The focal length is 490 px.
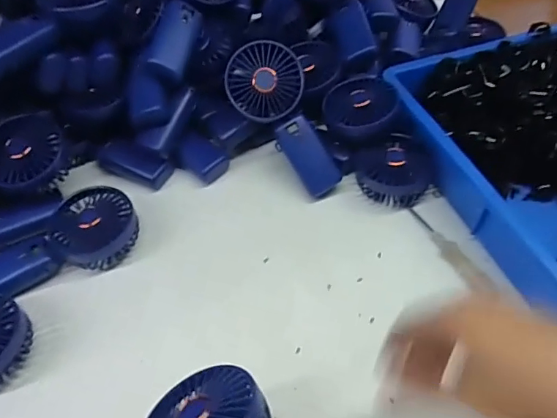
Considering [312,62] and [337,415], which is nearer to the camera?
[337,415]

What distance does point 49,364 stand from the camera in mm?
454

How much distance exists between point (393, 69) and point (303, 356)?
36.7cm

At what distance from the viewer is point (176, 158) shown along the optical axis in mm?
577

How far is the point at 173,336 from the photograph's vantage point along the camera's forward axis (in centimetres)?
46.1

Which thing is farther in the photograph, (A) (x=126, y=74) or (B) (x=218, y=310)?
(A) (x=126, y=74)

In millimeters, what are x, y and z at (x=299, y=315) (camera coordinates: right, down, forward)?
(21, 105, 482)

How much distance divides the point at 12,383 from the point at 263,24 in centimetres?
47.4

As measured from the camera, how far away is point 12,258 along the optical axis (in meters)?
0.49

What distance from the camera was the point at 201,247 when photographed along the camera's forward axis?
53.0 cm

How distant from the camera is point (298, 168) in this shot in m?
0.56

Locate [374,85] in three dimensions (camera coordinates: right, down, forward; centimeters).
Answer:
(11.1, -14.3, 56.1)

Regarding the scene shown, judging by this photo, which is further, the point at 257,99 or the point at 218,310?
the point at 257,99

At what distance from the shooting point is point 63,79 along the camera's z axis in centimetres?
52.2

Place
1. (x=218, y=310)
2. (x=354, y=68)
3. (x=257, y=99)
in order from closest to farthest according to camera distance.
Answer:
(x=218, y=310)
(x=257, y=99)
(x=354, y=68)

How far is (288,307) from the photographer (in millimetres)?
486

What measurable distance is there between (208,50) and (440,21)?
344mm

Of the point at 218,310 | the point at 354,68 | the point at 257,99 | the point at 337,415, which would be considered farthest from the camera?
the point at 354,68

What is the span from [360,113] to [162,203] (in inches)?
9.94

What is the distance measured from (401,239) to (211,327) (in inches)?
8.92

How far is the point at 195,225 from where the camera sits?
21.61 inches

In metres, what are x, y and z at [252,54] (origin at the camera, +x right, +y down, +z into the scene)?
(-0.029, -0.173, 0.542)

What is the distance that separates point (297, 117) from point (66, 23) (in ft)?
0.87
